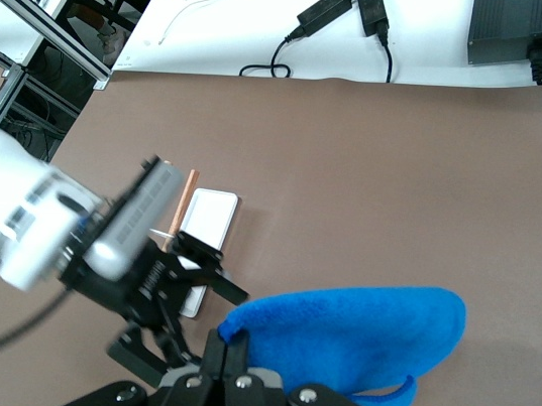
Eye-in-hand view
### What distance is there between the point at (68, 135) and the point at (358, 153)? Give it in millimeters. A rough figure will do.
Roughly 926 mm in a straight line.

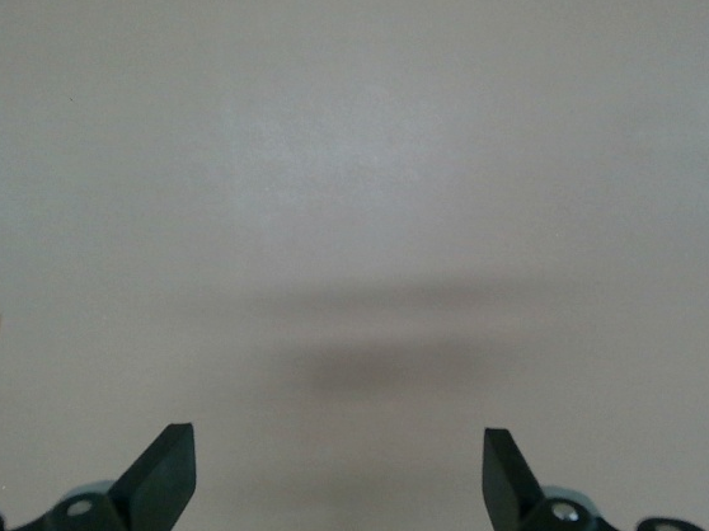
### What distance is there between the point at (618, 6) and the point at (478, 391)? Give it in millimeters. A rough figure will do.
Roughly 452 mm in a straight line.

